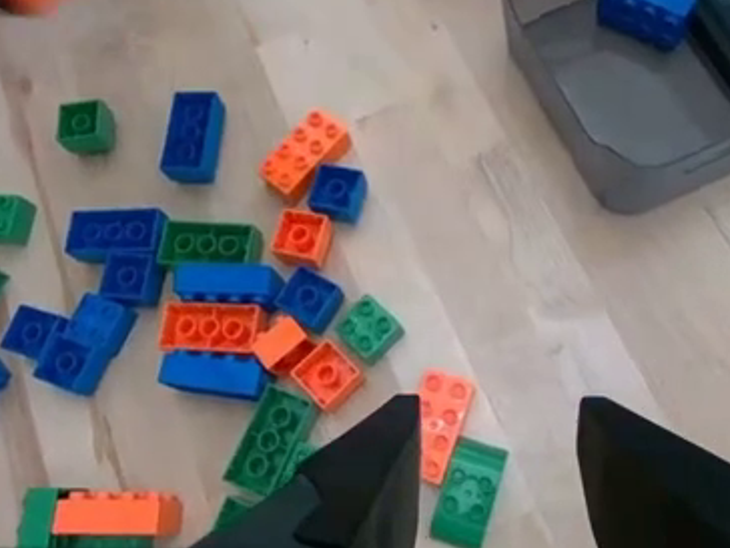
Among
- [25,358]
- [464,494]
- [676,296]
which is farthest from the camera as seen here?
[25,358]

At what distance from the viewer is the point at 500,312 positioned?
421 millimetres

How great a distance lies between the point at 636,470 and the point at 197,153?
447mm

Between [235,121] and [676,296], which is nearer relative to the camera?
[676,296]

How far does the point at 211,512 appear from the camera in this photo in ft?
1.36

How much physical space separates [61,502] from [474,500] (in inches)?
9.68

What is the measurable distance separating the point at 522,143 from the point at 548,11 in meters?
0.12

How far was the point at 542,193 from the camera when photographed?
0.44m

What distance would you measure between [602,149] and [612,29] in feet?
0.52

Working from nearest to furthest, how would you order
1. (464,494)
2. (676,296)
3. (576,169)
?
(464,494) → (676,296) → (576,169)

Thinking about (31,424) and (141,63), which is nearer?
(31,424)

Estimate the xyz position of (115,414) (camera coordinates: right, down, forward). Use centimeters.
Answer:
(-16.4, 9.4, 45.0)

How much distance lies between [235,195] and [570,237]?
0.24 meters

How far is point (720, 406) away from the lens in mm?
371

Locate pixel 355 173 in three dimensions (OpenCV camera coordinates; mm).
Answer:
(-4, -68, 452)

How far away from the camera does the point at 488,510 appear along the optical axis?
36.6cm

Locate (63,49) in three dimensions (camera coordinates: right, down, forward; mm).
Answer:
(-243, -182, 573)

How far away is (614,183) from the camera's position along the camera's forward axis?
393 mm

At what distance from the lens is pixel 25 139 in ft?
1.79

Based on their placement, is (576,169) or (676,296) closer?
(676,296)

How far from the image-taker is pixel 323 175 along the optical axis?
46.0 centimetres

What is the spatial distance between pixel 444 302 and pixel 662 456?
0.35 m

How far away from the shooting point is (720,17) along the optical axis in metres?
0.43
